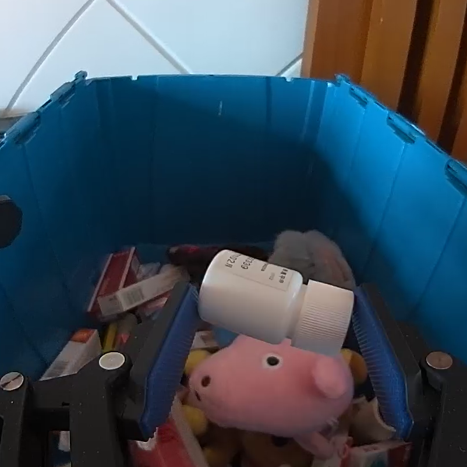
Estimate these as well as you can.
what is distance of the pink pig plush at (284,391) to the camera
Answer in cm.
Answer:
20.0
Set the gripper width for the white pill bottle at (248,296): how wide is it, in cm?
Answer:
2.6
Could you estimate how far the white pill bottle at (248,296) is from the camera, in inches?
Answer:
4.4
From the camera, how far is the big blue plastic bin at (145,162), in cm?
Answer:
53.5
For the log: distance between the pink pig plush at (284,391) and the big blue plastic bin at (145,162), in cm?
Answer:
43.1
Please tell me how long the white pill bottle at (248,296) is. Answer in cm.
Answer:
5.0
